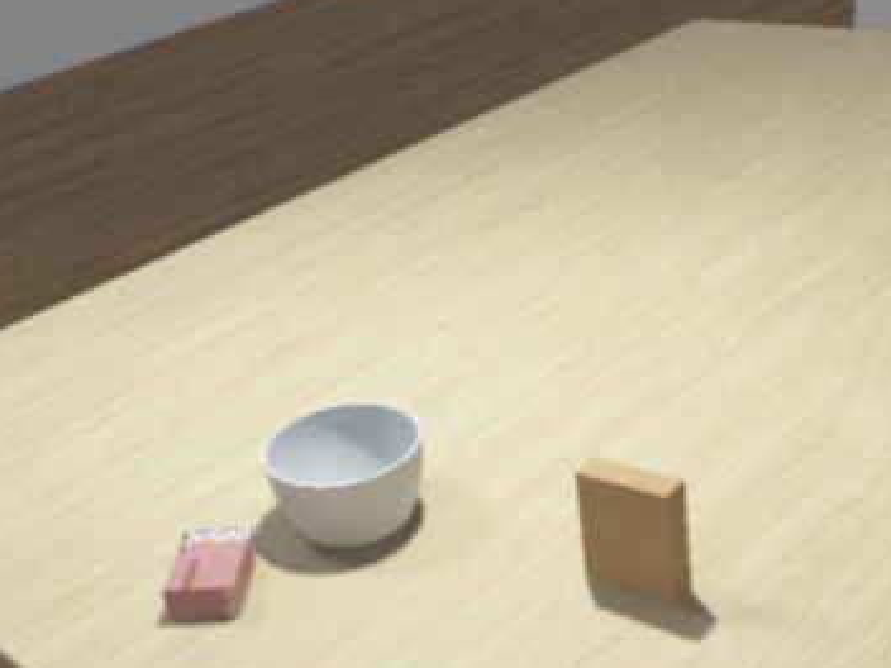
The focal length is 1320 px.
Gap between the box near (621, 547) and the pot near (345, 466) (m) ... 0.117 meters
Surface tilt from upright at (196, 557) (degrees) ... 90°
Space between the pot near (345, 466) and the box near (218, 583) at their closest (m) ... 0.021 meters
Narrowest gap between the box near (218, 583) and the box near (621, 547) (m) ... 0.199 meters
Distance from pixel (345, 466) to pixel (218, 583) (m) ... 0.145 meters
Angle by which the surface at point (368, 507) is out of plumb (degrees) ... 11°
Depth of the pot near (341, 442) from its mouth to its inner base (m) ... 0.050 meters
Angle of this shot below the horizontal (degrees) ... 26°
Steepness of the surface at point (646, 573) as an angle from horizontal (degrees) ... 90°
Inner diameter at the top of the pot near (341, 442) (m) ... 0.097 meters
